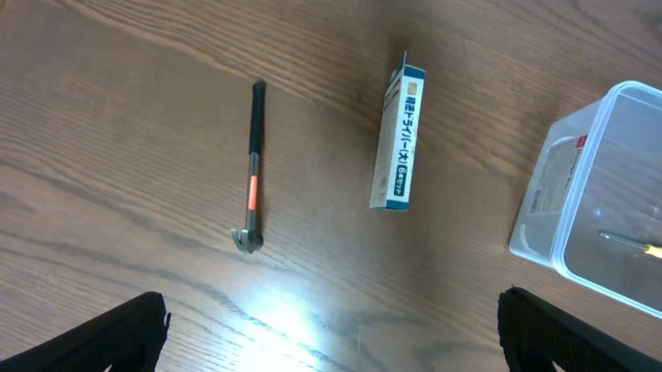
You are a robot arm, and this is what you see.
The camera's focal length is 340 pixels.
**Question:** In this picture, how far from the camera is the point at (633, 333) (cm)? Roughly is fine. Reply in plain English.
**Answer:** The point at (633, 333) is at a depth of 37 centimetres.

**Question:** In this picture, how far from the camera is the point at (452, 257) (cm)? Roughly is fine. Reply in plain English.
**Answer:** The point at (452, 257) is at a depth of 37 centimetres.

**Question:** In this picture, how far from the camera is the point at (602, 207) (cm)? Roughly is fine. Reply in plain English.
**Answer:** The point at (602, 207) is at a depth of 38 centimetres.

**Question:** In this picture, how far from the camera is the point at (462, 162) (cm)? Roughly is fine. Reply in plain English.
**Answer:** The point at (462, 162) is at a depth of 38 centimetres.

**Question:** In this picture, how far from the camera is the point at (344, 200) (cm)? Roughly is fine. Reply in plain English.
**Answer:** The point at (344, 200) is at a depth of 37 centimetres.

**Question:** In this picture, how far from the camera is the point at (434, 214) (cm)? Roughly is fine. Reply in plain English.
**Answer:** The point at (434, 214) is at a depth of 38 centimetres.

